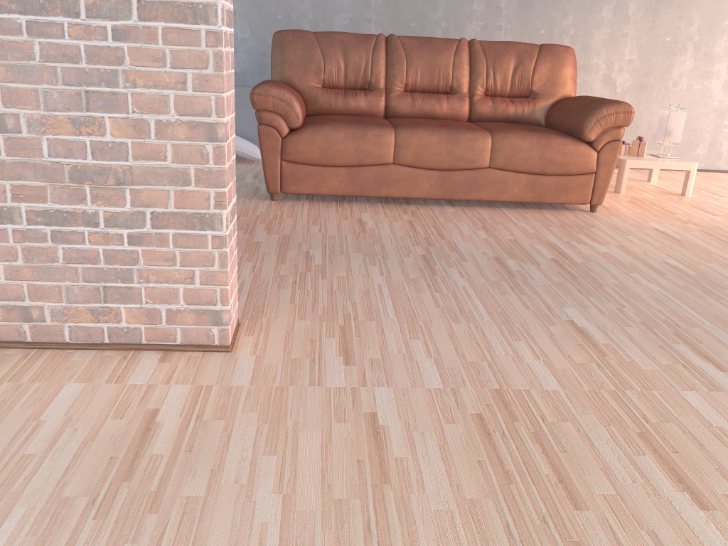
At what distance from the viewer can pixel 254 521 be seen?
1.19 m

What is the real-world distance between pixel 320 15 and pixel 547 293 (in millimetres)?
3429

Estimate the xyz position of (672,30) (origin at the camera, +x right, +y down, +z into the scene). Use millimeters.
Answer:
(2521, -1981, 5145)

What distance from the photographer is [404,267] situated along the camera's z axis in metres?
2.65

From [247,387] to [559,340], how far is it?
1.01m

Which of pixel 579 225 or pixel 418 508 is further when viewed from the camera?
pixel 579 225

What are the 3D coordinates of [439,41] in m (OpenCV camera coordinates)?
(0.50, -1.54, 4.19)

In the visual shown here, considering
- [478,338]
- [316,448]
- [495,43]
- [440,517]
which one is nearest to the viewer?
[440,517]

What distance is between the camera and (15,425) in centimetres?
144

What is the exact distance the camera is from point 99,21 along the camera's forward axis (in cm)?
153

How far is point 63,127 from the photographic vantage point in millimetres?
1607

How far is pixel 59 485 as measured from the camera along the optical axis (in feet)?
4.13

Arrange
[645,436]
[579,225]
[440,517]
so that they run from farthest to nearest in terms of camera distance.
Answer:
[579,225], [645,436], [440,517]

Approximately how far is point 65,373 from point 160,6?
97 centimetres

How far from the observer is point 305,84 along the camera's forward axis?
4.09m

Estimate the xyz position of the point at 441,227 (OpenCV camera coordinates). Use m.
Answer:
(0.41, -0.24, 3.30)

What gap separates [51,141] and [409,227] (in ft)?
6.41

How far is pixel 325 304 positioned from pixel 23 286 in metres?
0.94

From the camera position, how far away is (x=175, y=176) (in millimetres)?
1667

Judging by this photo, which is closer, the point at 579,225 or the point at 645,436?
the point at 645,436

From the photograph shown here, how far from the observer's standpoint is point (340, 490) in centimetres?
129

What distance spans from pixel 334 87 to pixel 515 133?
4.13ft

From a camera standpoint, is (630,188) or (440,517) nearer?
(440,517)
